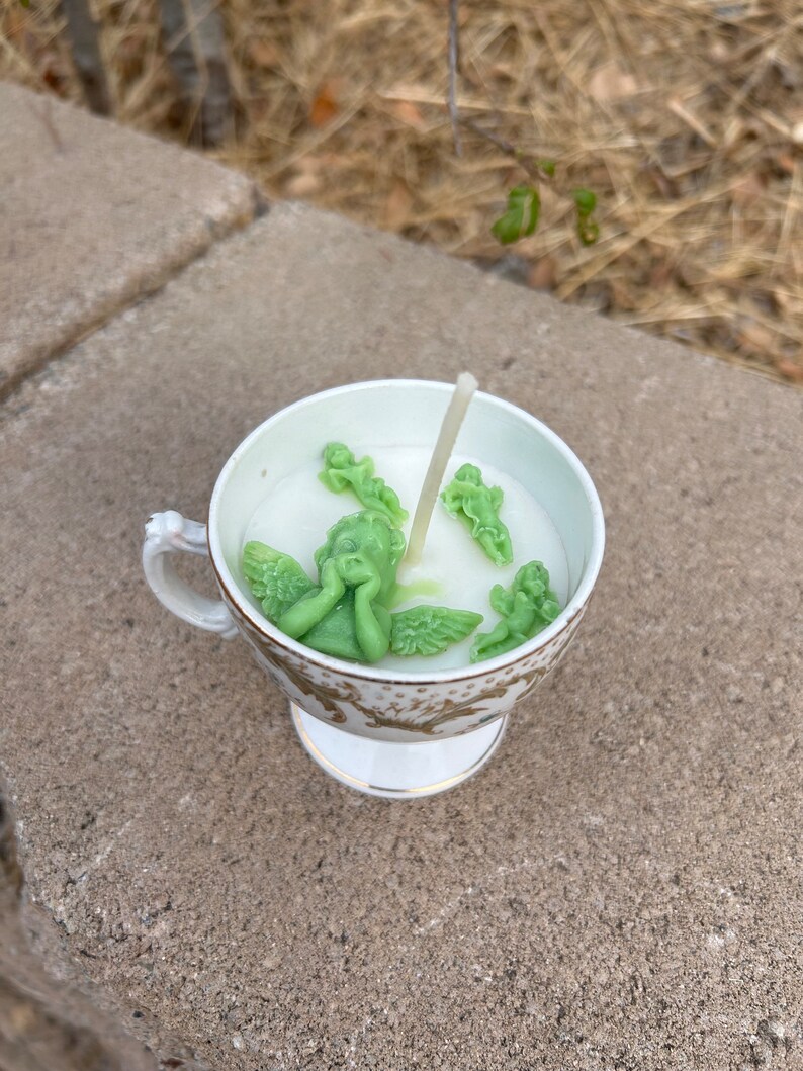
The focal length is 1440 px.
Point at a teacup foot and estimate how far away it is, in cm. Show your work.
Location: (397, 759)
Edges: (305, 747), (485, 763)
Apparent size = √((485 − 305)² + (763 − 747)²) = 181 px
Real size ≈ 4.7 cm
Distance = focal length × real size / apparent size = 1440 × 4.7 / 181 = 37.4 cm
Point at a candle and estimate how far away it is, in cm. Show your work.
Location: (442, 545)
Edges: (262, 501), (567, 577)
Apparent size = √((567 − 262)² + (577 − 501)²) = 314 px
Real size ≈ 7.5 cm
Distance = focal length × real size / apparent size = 1440 × 7.5 / 314 = 34.4 cm
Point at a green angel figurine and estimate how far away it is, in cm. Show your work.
Location: (350, 596)
Edges: (243, 561), (470, 632)
Apparent size = √((470 − 243)² + (632 − 561)²) = 238 px
Real size ≈ 5.3 cm
Distance = focal length × real size / apparent size = 1440 × 5.3 / 238 = 32.1 cm
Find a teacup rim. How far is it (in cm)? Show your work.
Location: (403, 674)
Edges: (210, 545), (599, 561)
Apparent size = √((599 − 210)² + (561 − 545)²) = 389 px
Real size ≈ 8.4 cm
Distance = focal length × real size / apparent size = 1440 × 8.4 / 389 = 31.1 cm
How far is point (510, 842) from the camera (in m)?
0.365
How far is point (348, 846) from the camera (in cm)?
36.4
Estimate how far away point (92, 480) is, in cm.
43.8
